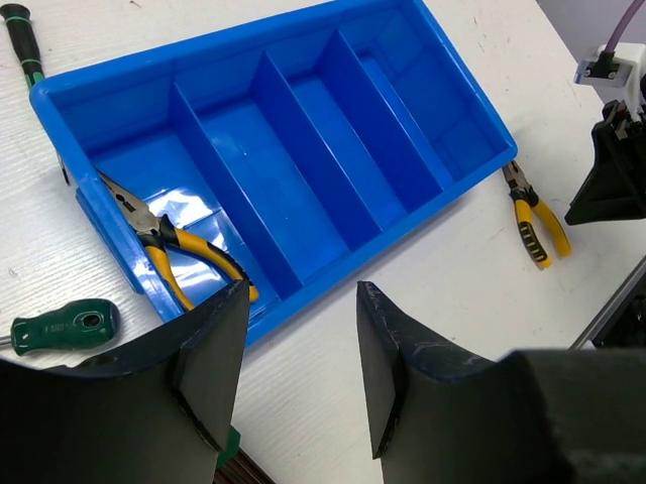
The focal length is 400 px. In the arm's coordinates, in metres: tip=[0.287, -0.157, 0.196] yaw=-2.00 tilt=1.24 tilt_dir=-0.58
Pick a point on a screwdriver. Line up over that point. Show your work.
Screwdriver: at (61, 328)
Spot straight below the gripper: (219, 336)
Gap right in the picture ~ -0.105 m
Gap up in the picture ~ -0.002 m
Picture right, in the arm's axes = (cos(yaw), sin(yaw)) = (cos(-2.00), sin(-2.00)) = (-0.416, -0.909)
Picture up, in the arm's axes = (-sin(yaw), cos(yaw)) = (0.909, -0.416)
Move = gap right * picture right + gap up * picture up = -0.105 * (-0.416, -0.909) + (-0.002) * (0.909, -0.416) = (0.042, 0.096) m
Target = tip + move = (0.287, -0.157) + (0.042, 0.096) = (0.329, -0.061) m
Length of the move = sqrt(0.042**2 + 0.096**2) = 0.105 m
Already lined up (within 0.02 m)? 0.105 >= 0.02, so no
